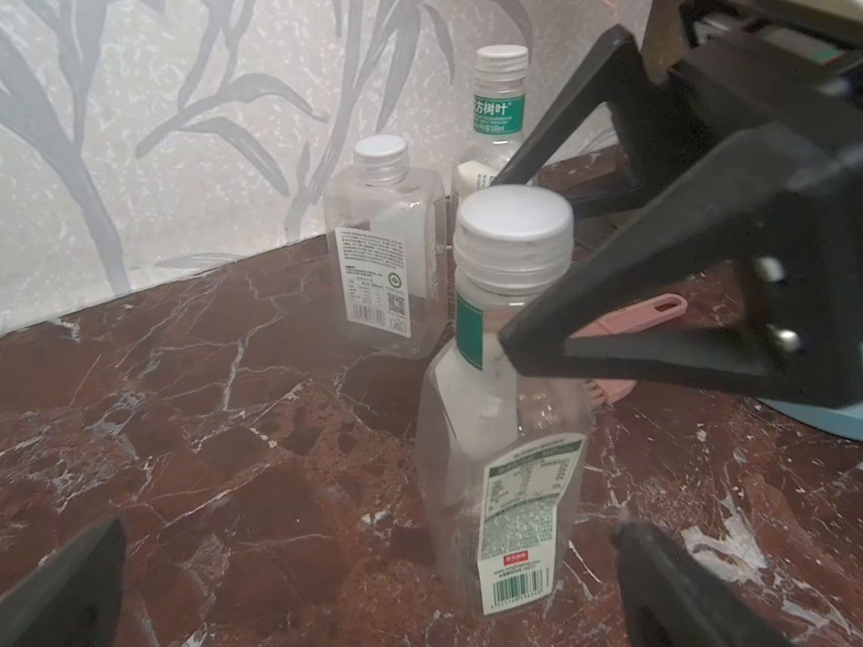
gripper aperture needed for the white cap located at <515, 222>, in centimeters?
Close to 3.9 cm.
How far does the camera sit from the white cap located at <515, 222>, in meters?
Around 0.168 m.
